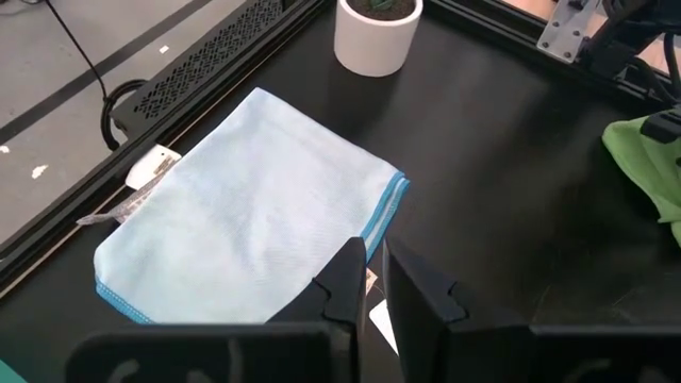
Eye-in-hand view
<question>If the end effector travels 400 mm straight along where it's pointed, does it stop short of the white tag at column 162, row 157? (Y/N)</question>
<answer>N</answer>
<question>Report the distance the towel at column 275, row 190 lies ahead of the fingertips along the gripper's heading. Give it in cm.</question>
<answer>Still 19.0 cm.</answer>
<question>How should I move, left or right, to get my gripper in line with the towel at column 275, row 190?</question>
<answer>Left.</answer>
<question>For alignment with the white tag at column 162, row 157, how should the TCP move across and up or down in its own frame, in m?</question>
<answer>Shift 0.191 m left and 0.027 m down.</answer>
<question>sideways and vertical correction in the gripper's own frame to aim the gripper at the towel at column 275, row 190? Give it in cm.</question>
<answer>The gripper should go 7.1 cm left and 4.5 cm down.</answer>
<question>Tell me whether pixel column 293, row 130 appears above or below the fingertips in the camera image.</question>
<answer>Pixel column 293, row 130 appears above the fingertips in the camera image.</answer>
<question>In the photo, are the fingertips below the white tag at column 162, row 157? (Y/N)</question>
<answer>Y.</answer>
